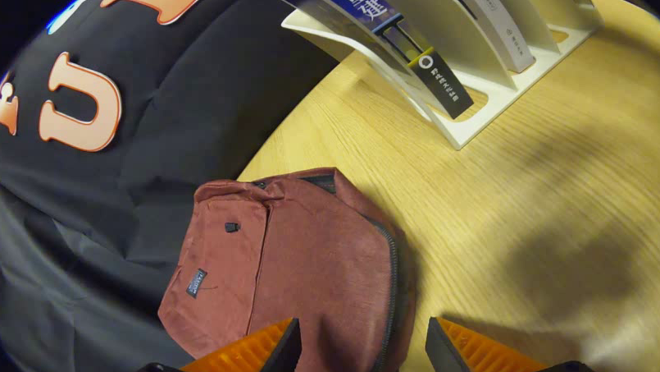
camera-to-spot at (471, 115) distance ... 21.0 cm
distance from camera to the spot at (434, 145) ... 24.0 cm
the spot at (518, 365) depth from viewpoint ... 6.1 cm
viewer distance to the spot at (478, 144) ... 19.7 cm
